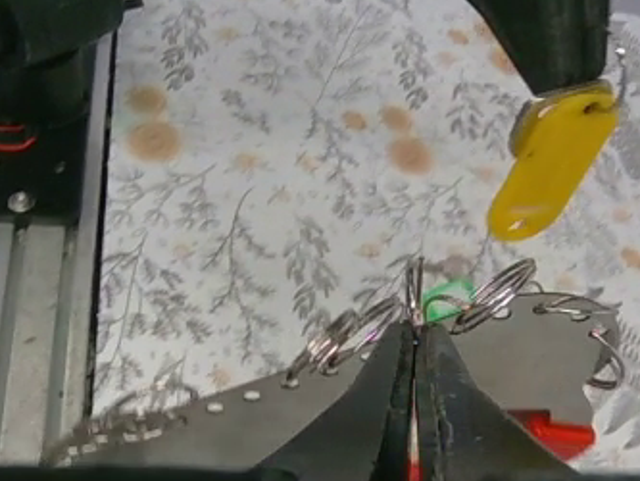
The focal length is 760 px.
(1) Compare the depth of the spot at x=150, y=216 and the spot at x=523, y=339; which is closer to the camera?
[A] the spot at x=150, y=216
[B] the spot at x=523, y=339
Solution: B
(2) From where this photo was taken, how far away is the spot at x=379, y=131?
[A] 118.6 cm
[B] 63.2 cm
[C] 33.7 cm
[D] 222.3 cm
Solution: B
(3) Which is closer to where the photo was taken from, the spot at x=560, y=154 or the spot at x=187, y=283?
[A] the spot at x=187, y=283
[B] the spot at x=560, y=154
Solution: B
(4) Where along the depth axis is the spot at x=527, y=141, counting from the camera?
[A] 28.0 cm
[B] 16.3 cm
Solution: B
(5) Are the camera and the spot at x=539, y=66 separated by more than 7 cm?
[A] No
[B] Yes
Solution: B
